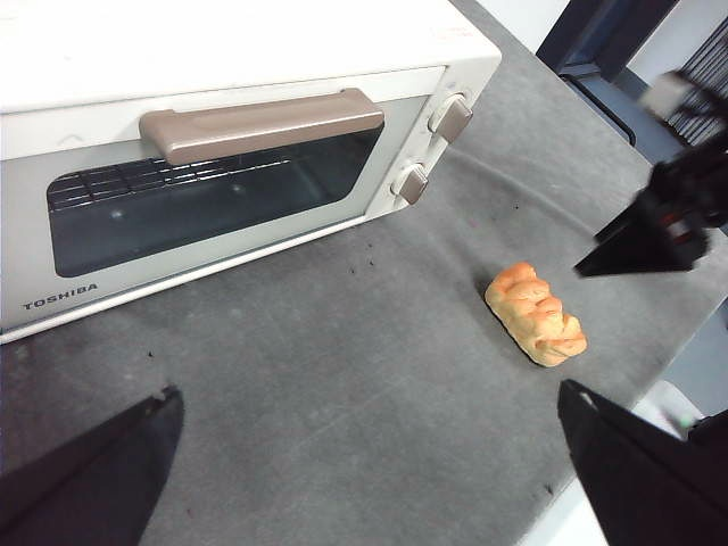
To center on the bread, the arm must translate right.
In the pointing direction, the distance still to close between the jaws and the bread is 332mm.
